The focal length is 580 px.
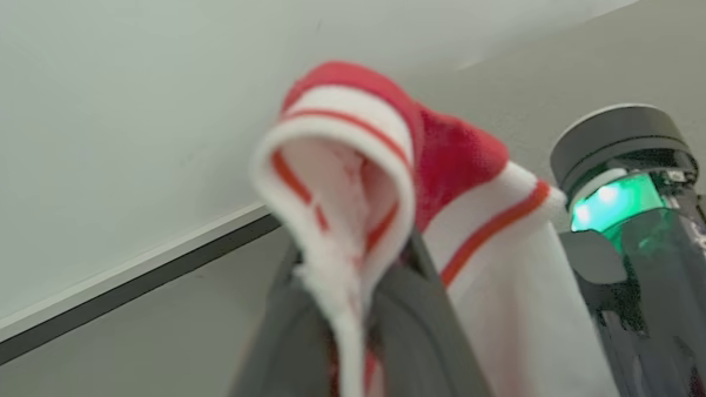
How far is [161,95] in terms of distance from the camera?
2.312 ft

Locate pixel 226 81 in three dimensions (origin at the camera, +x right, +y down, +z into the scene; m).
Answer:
(-0.170, -0.158, 0.759)

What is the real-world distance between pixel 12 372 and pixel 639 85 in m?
0.872

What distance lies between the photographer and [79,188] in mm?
691

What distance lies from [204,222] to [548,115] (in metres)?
0.510

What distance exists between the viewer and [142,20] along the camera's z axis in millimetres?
639

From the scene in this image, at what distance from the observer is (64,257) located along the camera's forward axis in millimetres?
724

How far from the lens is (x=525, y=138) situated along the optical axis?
0.593 metres

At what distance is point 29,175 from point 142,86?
162mm

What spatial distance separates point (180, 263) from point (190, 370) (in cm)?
16.1

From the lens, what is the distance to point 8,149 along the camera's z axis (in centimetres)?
60.9

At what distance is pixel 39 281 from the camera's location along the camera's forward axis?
716 mm

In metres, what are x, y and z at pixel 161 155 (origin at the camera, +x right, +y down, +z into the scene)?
(-0.252, -0.057, 0.750)

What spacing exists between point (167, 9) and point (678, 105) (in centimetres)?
60.6

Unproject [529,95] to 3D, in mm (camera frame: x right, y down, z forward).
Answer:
(211, -124, 681)

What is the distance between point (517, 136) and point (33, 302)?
2.040 feet

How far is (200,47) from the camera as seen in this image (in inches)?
27.86

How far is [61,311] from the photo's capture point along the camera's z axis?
0.756 m
